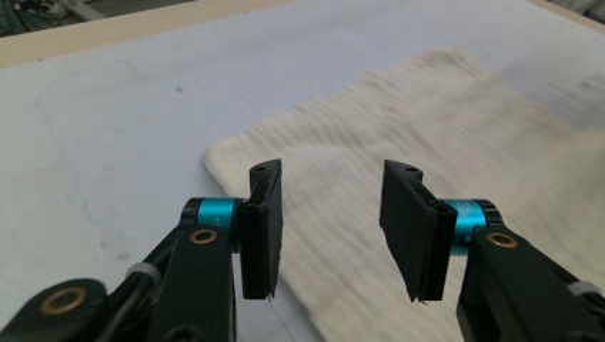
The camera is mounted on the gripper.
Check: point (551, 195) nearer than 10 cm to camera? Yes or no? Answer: no
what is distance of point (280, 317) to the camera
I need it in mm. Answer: approximately 155 mm
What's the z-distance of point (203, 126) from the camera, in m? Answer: approximately 0.231 m
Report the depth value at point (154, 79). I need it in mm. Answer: approximately 260 mm
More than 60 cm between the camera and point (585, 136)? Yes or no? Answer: no
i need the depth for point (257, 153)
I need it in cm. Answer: approximately 22.0 cm
